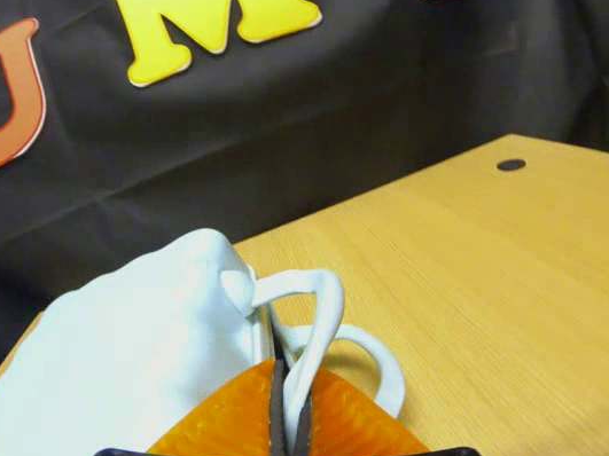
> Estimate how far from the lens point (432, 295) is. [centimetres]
32.5
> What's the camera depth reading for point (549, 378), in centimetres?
18.8
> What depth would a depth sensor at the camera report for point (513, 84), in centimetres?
61.0
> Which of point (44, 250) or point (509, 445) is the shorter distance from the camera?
point (509, 445)
